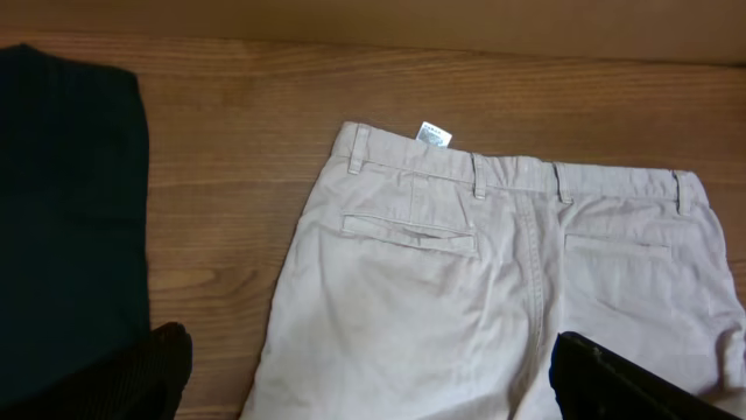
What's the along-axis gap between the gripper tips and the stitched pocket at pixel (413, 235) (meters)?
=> 0.283 m.
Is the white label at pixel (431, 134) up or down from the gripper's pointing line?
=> Down.
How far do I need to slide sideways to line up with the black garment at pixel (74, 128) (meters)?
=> 0.291 m to the left.
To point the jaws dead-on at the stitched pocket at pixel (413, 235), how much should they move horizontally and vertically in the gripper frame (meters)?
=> 0.041 m to the right and 0.130 m down.
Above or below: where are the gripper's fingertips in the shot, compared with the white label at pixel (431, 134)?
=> Below.
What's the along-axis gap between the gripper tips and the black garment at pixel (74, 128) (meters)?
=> 0.289 m.
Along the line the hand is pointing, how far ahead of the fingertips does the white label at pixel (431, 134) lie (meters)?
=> 0.357 m.
